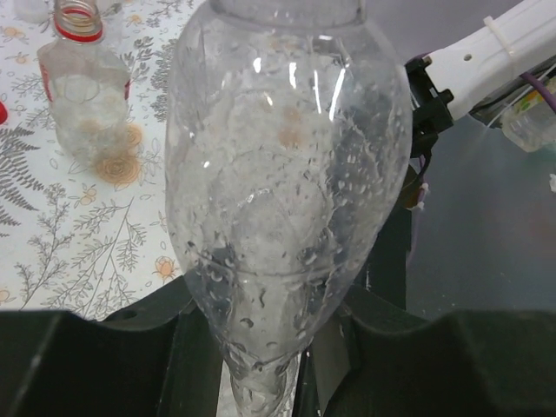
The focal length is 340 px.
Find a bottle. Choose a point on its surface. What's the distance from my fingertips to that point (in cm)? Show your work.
Where the fingertips would meet: at (268, 252), depth ≈ 14.9 cm
Bottle: at (85, 78), depth ≈ 25.1 cm
Forward = object depth - fingertip depth = 25.1 - 14.9 = 10.2 cm
Right of the fingertips ≈ -13.7 cm
Down from the fingertips ≈ -11.7 cm
Straight-line distance = √(forward² + right² + down²) = √(10.2² + (-13.7)² + (-11.7)²) = 20.7 cm
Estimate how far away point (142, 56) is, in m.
0.423
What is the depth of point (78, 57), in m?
0.238
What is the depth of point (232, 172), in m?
0.069
